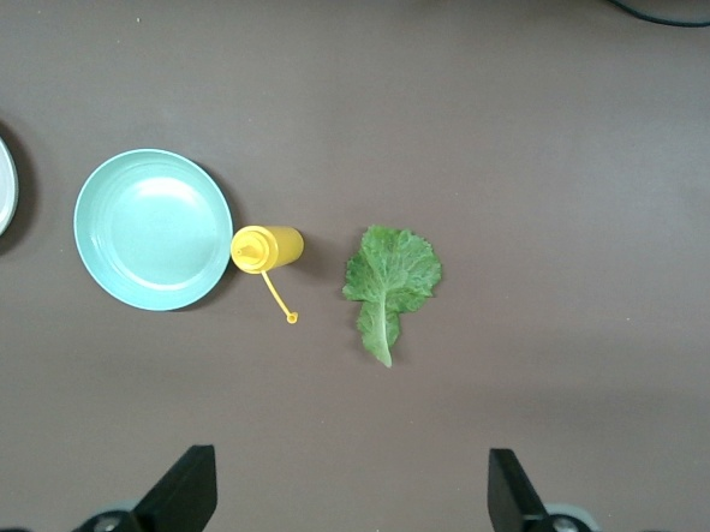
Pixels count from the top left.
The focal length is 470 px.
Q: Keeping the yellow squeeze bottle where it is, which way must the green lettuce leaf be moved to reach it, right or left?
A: Left.
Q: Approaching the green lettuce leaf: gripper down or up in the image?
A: Up.
